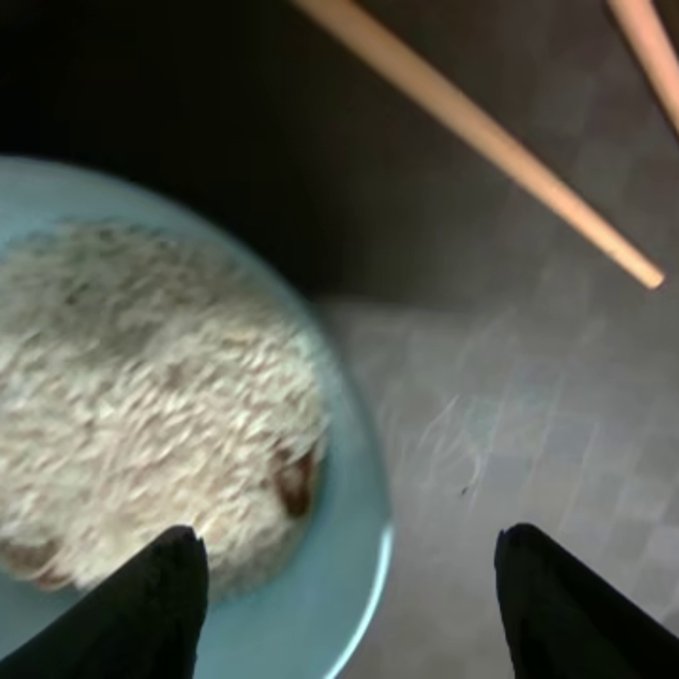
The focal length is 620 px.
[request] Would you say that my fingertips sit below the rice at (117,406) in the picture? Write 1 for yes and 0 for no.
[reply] 1
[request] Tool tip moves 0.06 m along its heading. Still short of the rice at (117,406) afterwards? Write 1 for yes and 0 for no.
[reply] 0
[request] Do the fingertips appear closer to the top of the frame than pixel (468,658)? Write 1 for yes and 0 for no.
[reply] 1
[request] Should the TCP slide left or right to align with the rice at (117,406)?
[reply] left
